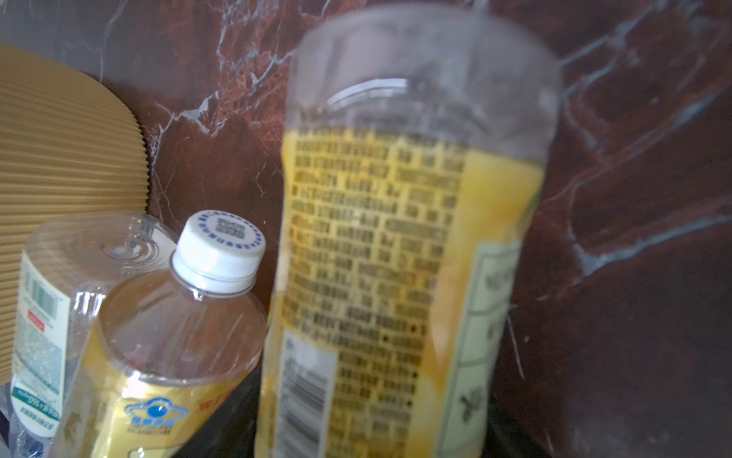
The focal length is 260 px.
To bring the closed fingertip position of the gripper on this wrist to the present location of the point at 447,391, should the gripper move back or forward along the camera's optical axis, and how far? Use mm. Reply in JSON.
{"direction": "back", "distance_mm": 40}

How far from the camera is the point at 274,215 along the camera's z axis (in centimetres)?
13.4

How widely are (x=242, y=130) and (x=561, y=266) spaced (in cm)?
15.3

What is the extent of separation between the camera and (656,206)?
0.071 m

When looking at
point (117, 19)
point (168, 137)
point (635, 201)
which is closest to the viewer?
point (635, 201)

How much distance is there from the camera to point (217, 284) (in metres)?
0.097

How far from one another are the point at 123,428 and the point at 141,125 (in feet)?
0.598

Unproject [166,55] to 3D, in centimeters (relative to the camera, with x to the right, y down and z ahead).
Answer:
(-12.4, -10.7, 16.8)

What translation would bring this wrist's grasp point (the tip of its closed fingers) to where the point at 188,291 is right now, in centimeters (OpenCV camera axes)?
(-6.4, -2.9, 0.6)

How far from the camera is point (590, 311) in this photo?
7.8 centimetres

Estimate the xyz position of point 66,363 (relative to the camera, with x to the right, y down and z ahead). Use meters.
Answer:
(-0.146, 0.062, 0.129)

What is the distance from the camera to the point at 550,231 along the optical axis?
0.082m

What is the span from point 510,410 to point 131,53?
297 mm

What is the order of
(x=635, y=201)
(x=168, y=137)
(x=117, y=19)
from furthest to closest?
(x=117, y=19) → (x=168, y=137) → (x=635, y=201)

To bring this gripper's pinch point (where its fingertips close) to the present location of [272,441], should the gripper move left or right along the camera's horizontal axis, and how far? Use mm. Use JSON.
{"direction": "left", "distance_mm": 19}

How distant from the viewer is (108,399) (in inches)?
3.48

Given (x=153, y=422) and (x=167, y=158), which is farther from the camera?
(x=167, y=158)

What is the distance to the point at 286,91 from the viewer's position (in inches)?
4.94

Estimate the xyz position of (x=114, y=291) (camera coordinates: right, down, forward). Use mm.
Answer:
(-96, 22, 102)

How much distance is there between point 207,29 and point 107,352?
0.159 metres

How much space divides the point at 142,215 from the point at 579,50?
225 mm

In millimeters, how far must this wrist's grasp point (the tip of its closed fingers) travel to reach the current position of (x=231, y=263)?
60

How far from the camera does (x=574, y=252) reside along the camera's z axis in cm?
7.9

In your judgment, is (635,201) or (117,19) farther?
(117,19)

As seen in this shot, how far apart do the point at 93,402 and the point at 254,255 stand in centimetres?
7.3

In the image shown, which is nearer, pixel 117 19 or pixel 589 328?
pixel 589 328

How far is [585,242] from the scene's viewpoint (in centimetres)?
7.8
